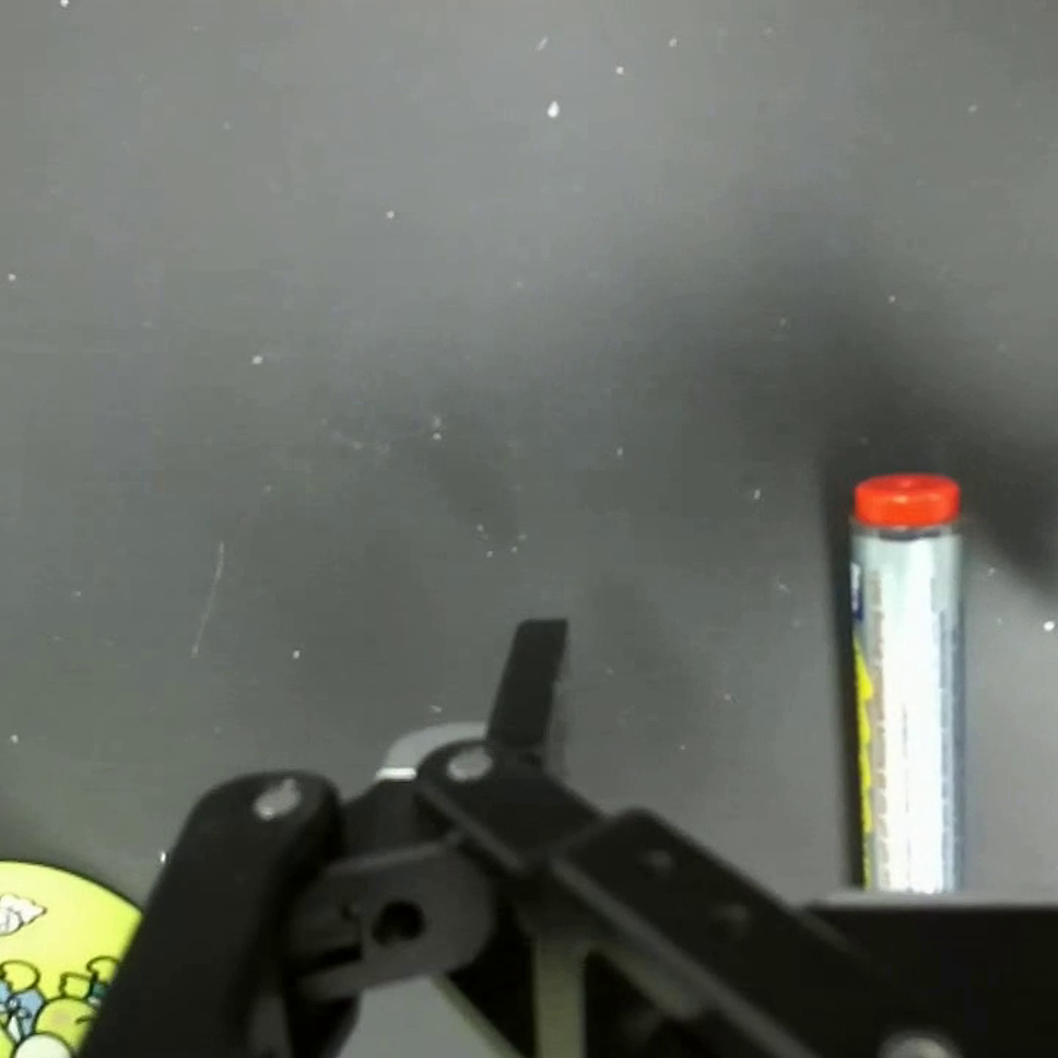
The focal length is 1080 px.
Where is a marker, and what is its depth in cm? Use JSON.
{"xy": [910, 541], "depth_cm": 17.5}
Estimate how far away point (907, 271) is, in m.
0.18
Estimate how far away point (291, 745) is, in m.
0.22
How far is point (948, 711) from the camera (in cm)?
18.4
